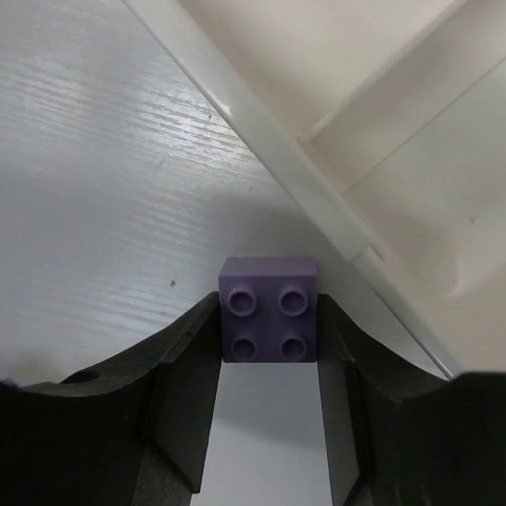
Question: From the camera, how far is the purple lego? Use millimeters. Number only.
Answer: 128

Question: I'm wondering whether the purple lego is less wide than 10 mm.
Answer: nope

